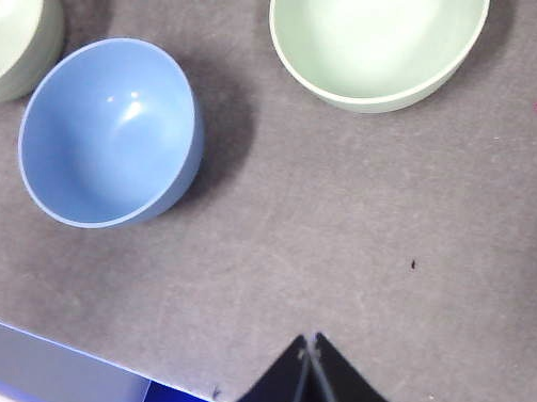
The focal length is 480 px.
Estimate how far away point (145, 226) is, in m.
0.377
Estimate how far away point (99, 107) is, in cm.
38.3
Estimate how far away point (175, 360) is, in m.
0.352
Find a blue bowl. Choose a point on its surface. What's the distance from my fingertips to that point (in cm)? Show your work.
Where the fingertips would meet: at (310, 347), depth ≈ 13.4 cm
Blue bowl: at (107, 130), depth ≈ 39.0 cm
Ahead = object depth - fingertip depth = 39.0 - 13.4 = 25.6 cm
Right of the fingertips ≈ -16.4 cm
Down from the fingertips ≈ -12.6 cm
Total distance = √(ahead² + right² + down²) = √(25.6² + (-16.4)² + (-12.6)²) = 32.9 cm
